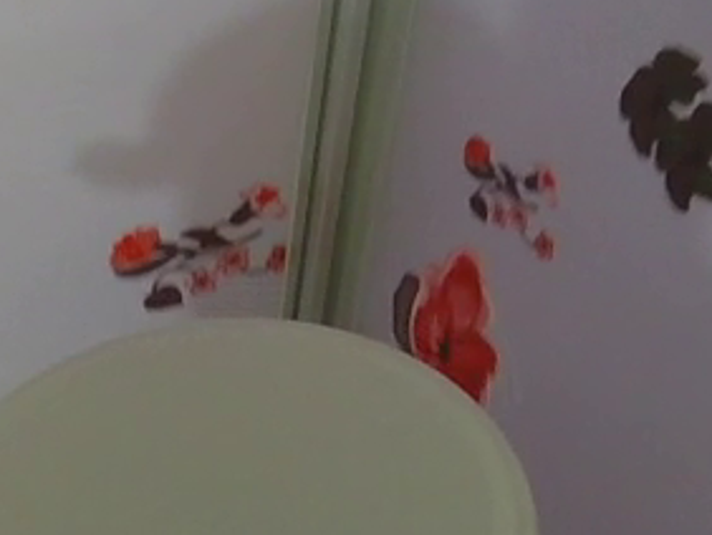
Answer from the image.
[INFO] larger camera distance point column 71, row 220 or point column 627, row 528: point column 71, row 220
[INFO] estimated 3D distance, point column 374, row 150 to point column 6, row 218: 8 inches
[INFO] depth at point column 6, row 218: 19 inches
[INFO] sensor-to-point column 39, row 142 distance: 18 inches
